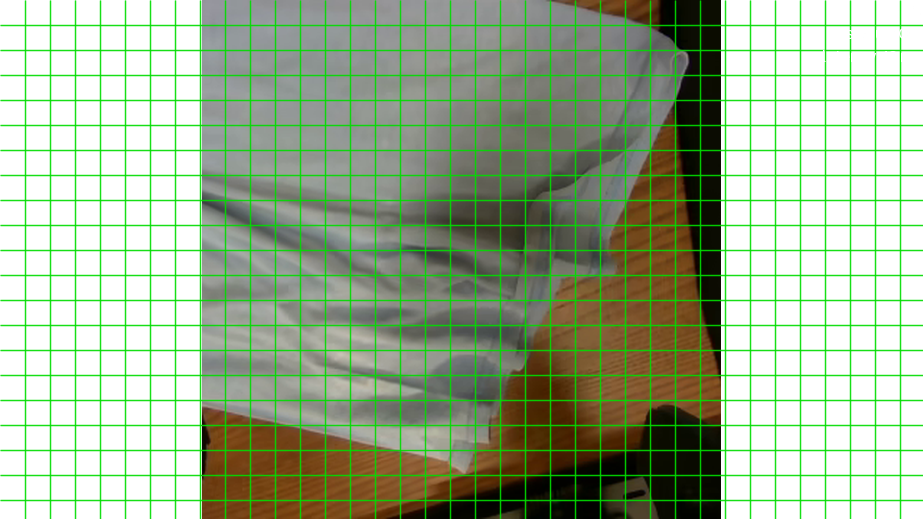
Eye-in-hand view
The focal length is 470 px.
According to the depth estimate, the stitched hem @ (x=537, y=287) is 30.9 cm from the camera.
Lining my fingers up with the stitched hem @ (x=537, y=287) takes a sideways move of 7.4 cm right.
